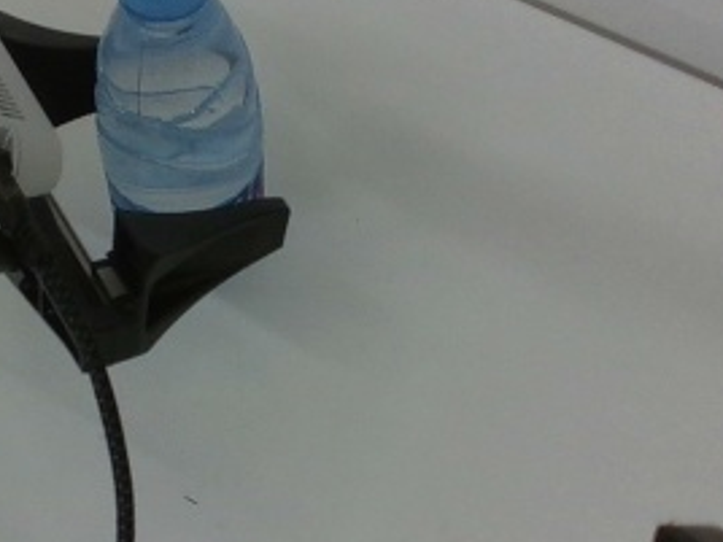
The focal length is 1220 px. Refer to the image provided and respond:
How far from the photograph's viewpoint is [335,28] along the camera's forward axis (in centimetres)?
60.4

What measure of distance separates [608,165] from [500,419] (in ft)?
0.46

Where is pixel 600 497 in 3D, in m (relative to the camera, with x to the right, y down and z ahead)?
(0.092, 0.089, 0.490)

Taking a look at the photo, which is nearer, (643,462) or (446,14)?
(643,462)

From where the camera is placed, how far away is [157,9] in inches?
16.36

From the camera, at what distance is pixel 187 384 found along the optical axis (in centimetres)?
49.4

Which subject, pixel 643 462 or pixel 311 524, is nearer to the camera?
pixel 311 524

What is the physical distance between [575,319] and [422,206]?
0.08 meters

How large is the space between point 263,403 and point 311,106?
15.6cm

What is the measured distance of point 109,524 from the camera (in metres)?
0.46

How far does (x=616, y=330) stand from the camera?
53.2 centimetres

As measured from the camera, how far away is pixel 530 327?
527mm

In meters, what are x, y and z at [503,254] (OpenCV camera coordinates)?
(0.061, -0.007, 0.546)

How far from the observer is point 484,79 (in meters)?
0.60

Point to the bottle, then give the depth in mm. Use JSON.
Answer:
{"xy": [182, 109], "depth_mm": 447}

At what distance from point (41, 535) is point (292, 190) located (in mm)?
192

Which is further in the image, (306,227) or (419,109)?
(419,109)

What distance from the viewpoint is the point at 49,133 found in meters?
0.33
